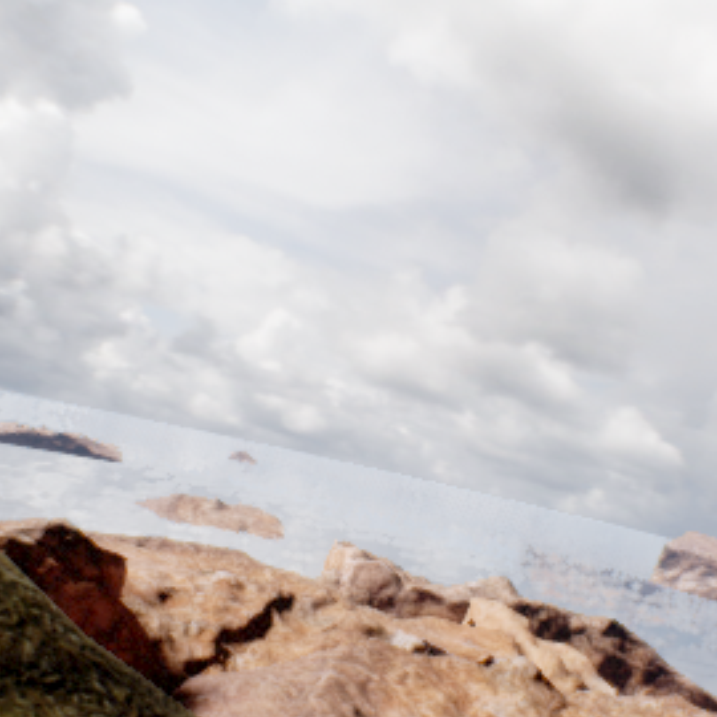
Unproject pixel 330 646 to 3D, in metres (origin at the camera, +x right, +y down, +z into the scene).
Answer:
(-1.97, 21.42, 59.84)

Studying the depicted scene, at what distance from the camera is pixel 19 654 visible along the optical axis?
24.9 metres

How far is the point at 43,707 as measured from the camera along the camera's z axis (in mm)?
23480

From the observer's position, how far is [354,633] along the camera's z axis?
61.7 meters

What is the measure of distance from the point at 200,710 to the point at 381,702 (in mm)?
10213

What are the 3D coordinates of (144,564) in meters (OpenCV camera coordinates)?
(-18.36, 18.59, 72.40)

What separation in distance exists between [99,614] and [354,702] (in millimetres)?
14887

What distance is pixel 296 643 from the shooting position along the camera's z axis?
63.0m

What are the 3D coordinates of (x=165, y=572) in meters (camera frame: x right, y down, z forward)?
(-16.22, 18.91, 70.96)

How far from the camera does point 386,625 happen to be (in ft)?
215

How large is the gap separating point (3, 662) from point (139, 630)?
25839 mm

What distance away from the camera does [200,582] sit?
70051 mm

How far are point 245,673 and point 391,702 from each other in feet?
35.2

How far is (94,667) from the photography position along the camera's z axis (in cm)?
2760

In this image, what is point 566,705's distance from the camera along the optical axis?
5794cm

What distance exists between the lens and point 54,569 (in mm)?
42468
